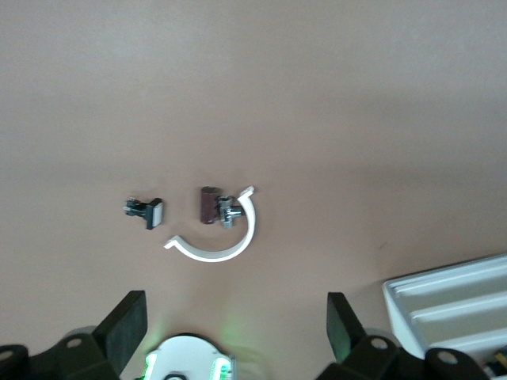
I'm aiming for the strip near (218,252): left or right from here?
left

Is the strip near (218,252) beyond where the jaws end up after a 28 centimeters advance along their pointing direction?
Yes.

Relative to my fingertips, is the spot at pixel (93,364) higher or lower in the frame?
Lower.

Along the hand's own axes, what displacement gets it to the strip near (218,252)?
6.3 centimeters left, 8.7 centimeters down, 41.8 centimeters forward.

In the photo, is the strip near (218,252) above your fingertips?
Yes.

